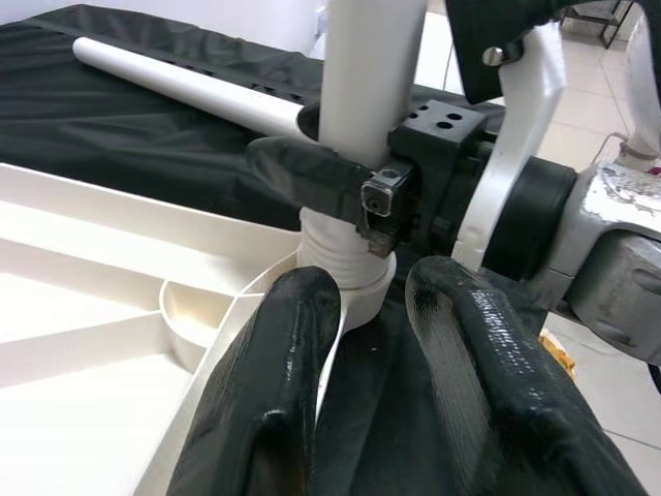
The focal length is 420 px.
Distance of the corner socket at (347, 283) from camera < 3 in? no
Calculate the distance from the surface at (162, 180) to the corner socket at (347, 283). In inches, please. 6.1
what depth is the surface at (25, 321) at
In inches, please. 7.5
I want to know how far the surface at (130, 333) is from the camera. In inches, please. 7.0
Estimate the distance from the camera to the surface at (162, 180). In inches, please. 10.8
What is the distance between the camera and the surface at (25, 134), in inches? 11.6
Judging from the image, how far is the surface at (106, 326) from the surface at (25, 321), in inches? 1.9
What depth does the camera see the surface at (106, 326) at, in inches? 6.8
